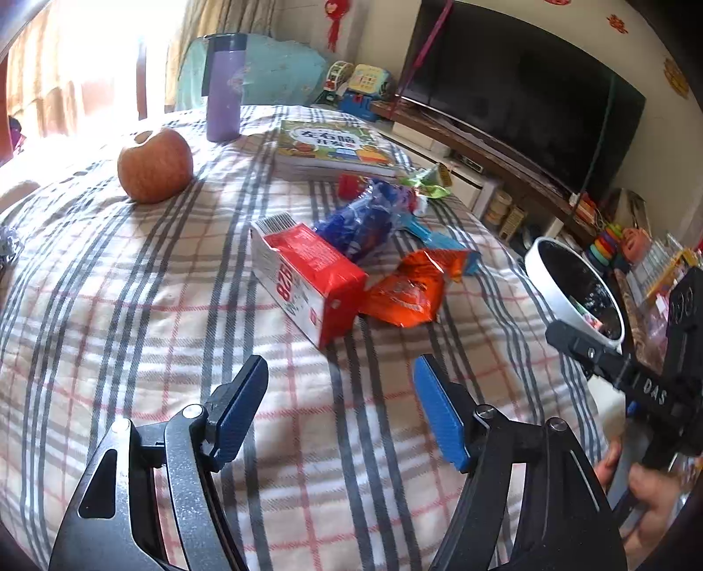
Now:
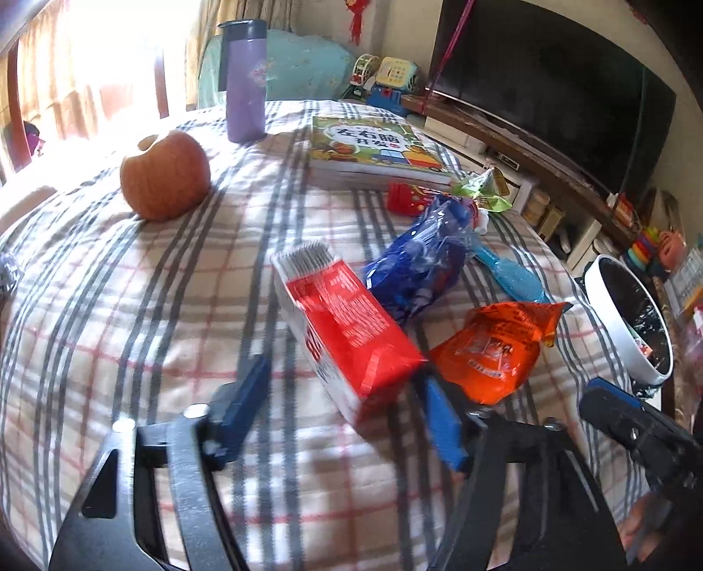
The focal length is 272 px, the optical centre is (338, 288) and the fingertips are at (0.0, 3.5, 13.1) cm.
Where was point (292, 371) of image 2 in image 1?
[252, 305]
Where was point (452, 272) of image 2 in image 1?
[380, 234]
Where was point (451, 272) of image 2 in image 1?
[378, 233]
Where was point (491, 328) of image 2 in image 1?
[410, 273]
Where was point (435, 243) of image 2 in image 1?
[362, 210]
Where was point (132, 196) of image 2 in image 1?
[129, 181]
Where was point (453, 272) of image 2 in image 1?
[381, 234]
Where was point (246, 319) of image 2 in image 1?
[219, 269]
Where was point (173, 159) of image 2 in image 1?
[165, 151]
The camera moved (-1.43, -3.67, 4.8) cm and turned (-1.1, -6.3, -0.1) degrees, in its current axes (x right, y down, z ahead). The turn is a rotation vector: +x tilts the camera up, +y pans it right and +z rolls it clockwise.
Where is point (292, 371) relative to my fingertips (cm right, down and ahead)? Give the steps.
Match in image 1: (252, 305)
Lens distortion: small
With the camera's turn undone = (252, 305) rotated by (1.1, 6.3, 0.1) degrees = (284, 299)
Parallax in y = 299 - 371 = -72 px
Pixels from centre = 299 - 288 = 11 px
Depth = (focal length × move down - pixels from centre × move ahead) / parallax = (272 × (-3.67) - 11 × 4.8) / (-72) = (-998.24 - 52.8) / (-72) = -1051.04 / (-72) = 14.6 cm
Right of the camera ≈ -2.6 cm
Down from the camera ≈ 4.7 cm
Offset = (right, down, depth) - fingertips = (-2.6, 4.7, 14.6) - (0.0, 3.5, 13.1) = (-2.6, 1.2, 1.5) cm
Between the fingers? maybe
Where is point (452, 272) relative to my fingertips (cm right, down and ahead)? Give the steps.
Match in image 1: (380, 234)
Lens distortion: small
With the camera's turn undone = (380, 234) rotated by (1.1, 6.3, 0.1) degrees = (412, 227)
Parallax in y = 227 - 272 = -45 px
Pixels from centre = 227 - 288 = -61 px
Depth = (focal length × move down - pixels from centre × move ahead) / parallax = (272 × (-3.67) - (-61) × 4.8) / (-45) = (-998.24 - (-292.8)) / (-45) = -705.44 / (-45) = 15.7 cm
Right of the camera ≈ 7.0 cm
Down from the camera ≈ -1.0 cm
Offset = (right, down, depth) - fingertips = (7.0, -1.0, 15.7) - (0.0, 3.5, 13.1) = (7.0, -4.5, 2.6) cm
Between the fingers? no
